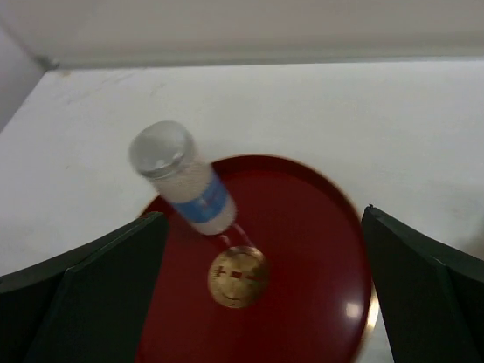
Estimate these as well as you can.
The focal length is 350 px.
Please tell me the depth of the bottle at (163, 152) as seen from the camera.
12.4 inches
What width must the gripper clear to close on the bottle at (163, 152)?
2.1 inches
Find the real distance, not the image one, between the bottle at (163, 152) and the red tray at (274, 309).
7.8 inches
